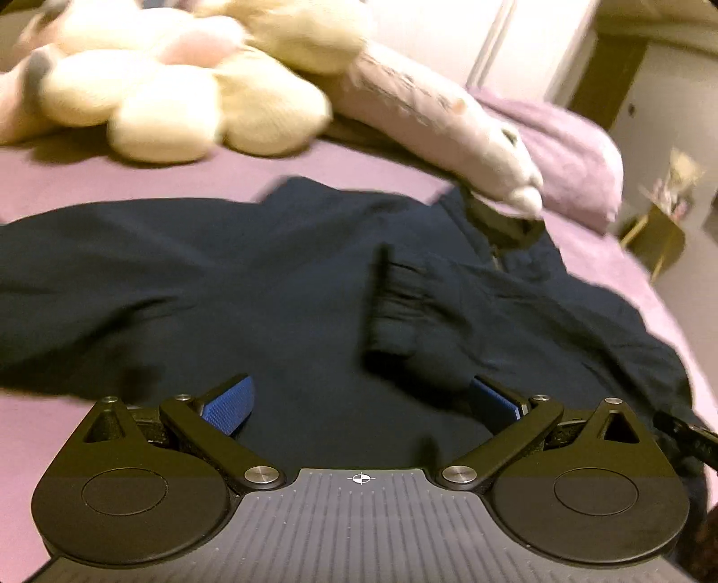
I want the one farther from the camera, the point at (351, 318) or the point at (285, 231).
point at (285, 231)
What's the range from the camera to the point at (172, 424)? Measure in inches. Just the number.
3.0
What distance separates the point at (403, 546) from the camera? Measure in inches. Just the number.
1.7
